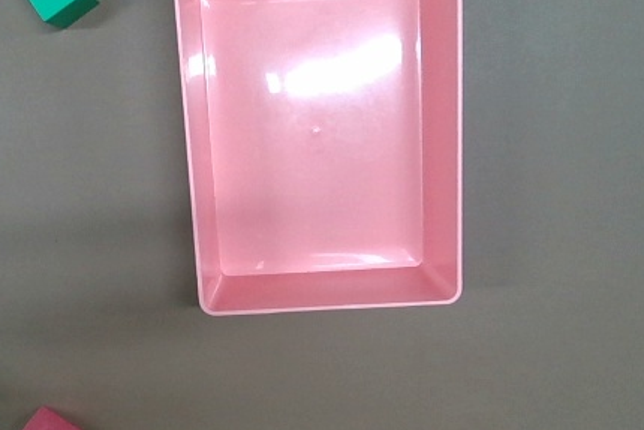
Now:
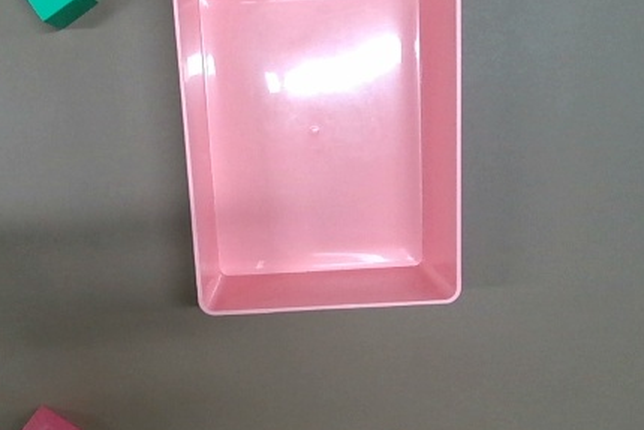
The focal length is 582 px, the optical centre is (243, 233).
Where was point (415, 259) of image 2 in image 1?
[416, 260]
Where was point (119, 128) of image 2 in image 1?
[120, 128]
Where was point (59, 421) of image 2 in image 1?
[59, 421]
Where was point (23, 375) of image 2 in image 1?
[23, 375]
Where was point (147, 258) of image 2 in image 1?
[148, 258]
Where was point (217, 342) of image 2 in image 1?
[218, 342]
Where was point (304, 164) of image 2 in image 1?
[305, 164]
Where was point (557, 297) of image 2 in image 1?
[558, 298]
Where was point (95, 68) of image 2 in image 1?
[96, 68]
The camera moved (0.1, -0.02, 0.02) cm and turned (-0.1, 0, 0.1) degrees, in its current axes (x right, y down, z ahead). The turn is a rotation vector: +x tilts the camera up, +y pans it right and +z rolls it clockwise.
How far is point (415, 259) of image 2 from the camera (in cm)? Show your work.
Same point in image 1: (416, 260)
Lens distortion: small
With the camera's turn undone = (416, 260) rotated by (0.1, 0, -0.1) degrees = (416, 259)
Parallax in x = 416 - 415 = 1 px, too small to triangulate
Estimated depth: about 62.0 cm
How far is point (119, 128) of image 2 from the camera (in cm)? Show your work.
Same point in image 1: (120, 128)
Lens distortion: small
With the camera's turn undone = (120, 128) rotated by (0.1, 0, -0.1) degrees = (120, 127)
Parallax in x = 120 - 119 = 1 px, too small to triangulate
Estimated depth: about 61.3 cm
